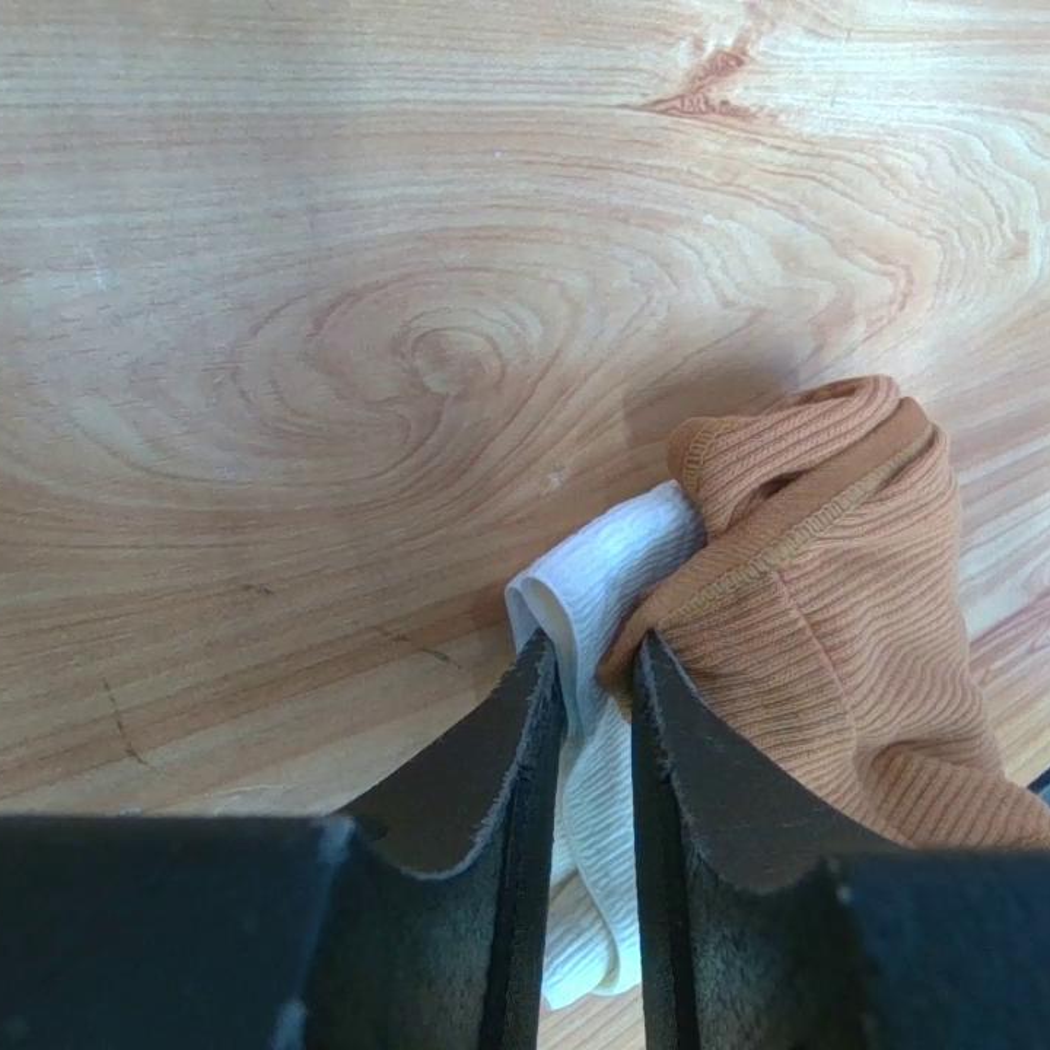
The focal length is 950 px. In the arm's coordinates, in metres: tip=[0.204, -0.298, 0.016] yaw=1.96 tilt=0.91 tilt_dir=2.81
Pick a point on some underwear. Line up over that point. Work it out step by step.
Underwear: at (837, 591)
Spot straight below the gripper: (554, 637)
Gap right in the picture ≈ 0.027 m
Gap up in the picture ≈ 0.011 m
Picture right, in the arm's axes = (cos(yaw), sin(yaw)) = (cos(1.96), sin(1.96)) = (-0.379, 0.925)
Picture up, in the arm's axes = (-sin(yaw), cos(yaw)) = (-0.925, -0.379)
Move = gap right × picture right + gap up × picture up = 0.027 × (-0.379, 0.925) + 0.011 × (-0.925, -0.379) = (-0.020, 0.021) m
Target = tip + move = (0.204, -0.298) + (-0.020, 0.021) = (0.184, -0.277) m
Distance to move = √((-0.020)² + 0.021²) = 0.029 m
Lined up before the move (within 0.02 m)? 0.029 ≥ 0.02, so no
